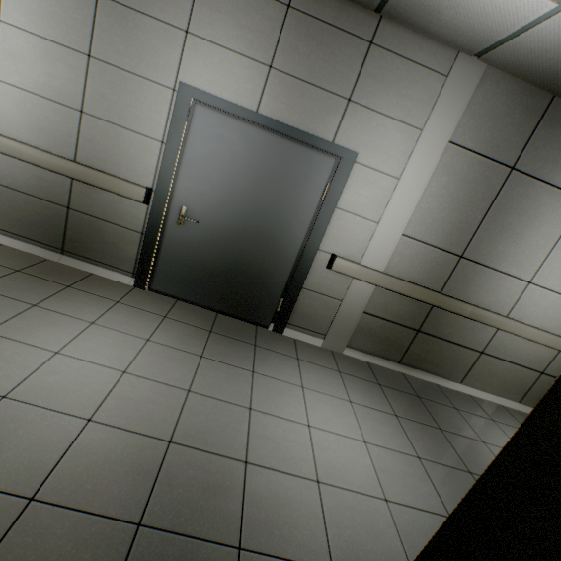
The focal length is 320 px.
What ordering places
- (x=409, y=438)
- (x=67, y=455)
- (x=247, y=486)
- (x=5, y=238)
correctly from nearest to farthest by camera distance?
(x=67, y=455), (x=247, y=486), (x=409, y=438), (x=5, y=238)

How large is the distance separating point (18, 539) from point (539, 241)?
4.92 m

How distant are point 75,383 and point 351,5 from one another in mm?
3844

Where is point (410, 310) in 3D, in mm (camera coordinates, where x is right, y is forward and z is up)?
(1570, 3901, -374)

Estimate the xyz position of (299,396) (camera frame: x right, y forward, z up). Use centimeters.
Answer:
(17, 285, -106)

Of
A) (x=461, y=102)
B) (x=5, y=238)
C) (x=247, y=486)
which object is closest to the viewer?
(x=247, y=486)

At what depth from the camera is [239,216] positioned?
345cm

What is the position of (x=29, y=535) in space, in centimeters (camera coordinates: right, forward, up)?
(-106, 125, -107)

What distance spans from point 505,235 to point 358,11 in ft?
8.95

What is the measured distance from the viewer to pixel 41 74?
9.81ft

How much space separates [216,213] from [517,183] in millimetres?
3204

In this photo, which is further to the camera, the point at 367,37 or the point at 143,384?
the point at 367,37

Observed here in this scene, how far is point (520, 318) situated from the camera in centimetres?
399

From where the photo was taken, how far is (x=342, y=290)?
3.78 m

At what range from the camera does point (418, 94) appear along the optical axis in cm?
319

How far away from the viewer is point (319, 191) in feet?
11.2

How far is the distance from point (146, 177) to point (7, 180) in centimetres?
147

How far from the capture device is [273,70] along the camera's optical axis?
307 cm

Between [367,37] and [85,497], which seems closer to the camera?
[85,497]

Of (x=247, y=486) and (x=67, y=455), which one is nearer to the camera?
(x=67, y=455)

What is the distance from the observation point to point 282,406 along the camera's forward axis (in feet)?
8.64

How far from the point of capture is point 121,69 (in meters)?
3.01

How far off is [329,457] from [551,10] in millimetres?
3439
